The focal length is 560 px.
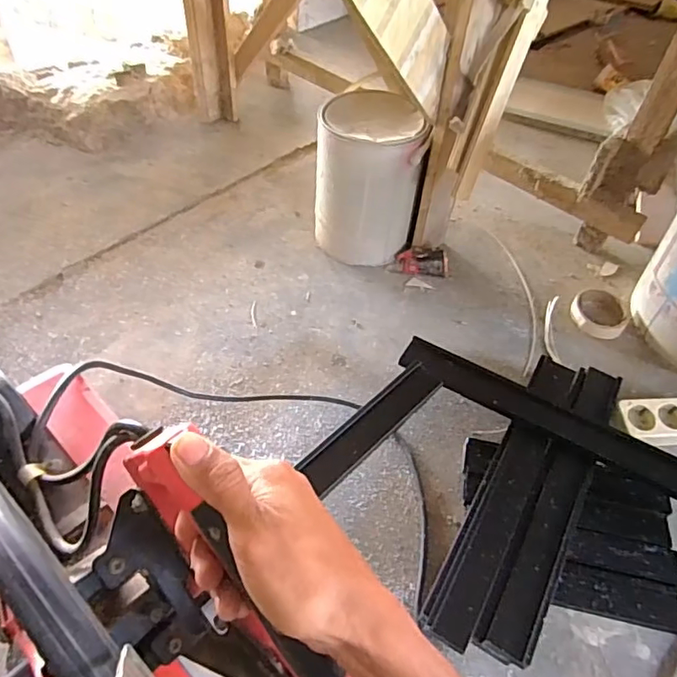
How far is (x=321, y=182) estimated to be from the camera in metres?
0.90

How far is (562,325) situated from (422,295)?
22.8 cm

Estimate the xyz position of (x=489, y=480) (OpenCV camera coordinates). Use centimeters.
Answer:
(18.3, 17.2, 67.4)

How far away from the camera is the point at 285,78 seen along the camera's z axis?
1318mm

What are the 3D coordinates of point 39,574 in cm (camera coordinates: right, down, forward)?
(-14.9, 11.8, 27.7)

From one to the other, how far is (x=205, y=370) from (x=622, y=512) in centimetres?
57.7

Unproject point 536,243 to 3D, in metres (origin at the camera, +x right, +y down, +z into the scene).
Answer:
(0.367, -0.175, 1.030)

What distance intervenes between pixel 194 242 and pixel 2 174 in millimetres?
410

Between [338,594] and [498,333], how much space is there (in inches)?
26.76

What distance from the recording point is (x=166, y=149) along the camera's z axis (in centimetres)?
115.1

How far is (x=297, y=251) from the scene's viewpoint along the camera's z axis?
0.98 meters

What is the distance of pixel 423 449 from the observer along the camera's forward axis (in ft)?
2.44

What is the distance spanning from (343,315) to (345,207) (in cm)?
17.1

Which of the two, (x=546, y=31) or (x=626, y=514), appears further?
(x=546, y=31)

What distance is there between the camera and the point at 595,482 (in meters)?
0.67

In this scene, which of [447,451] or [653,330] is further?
[653,330]

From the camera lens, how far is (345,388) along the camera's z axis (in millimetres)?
800

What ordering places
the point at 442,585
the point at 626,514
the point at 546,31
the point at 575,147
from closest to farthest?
the point at 442,585
the point at 626,514
the point at 575,147
the point at 546,31

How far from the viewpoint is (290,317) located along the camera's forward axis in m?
0.88

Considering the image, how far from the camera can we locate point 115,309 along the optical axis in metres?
0.87

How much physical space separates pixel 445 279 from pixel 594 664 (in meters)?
0.58

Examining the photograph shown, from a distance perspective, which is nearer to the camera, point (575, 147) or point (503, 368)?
point (503, 368)

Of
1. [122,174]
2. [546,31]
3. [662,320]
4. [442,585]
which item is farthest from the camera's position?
[546,31]
